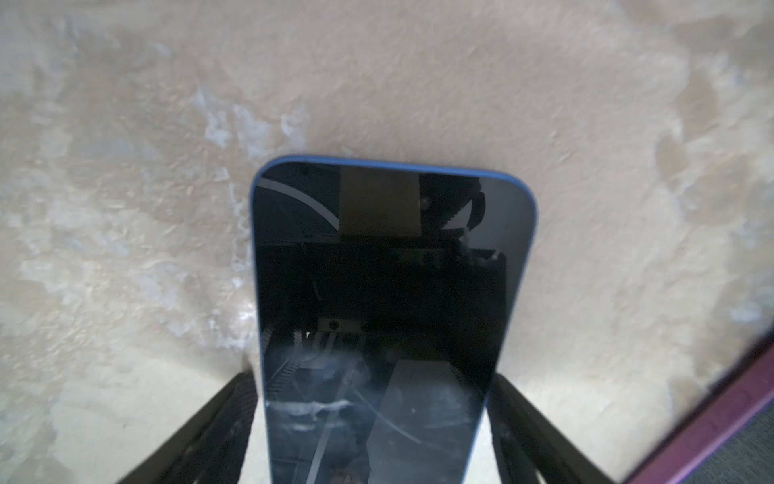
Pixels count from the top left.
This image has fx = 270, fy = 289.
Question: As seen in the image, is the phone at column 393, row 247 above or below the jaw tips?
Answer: above

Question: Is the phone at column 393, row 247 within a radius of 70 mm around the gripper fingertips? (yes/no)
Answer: yes

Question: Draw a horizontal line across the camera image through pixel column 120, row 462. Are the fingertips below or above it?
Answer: above

